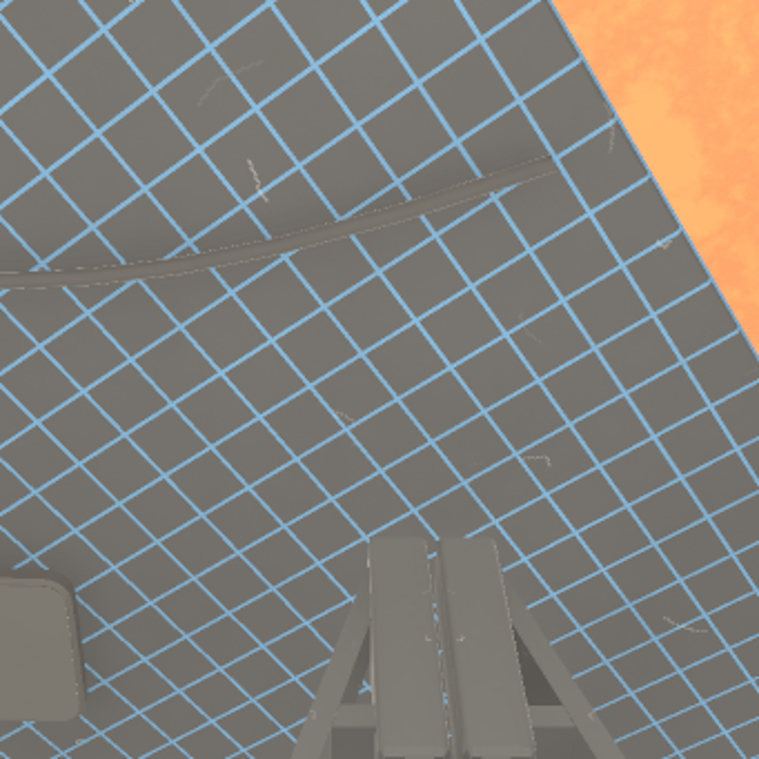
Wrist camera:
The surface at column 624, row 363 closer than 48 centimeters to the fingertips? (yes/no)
yes
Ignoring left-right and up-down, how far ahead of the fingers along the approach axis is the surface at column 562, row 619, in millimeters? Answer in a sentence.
In the gripper's forward direction, the gap from the tips to the surface at column 562, row 619 measures 201 millimeters.
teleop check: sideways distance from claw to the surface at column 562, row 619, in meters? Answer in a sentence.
The left/right displacement of the surface at column 562, row 619 relative to the tool tip is 0.071 meters to the right.
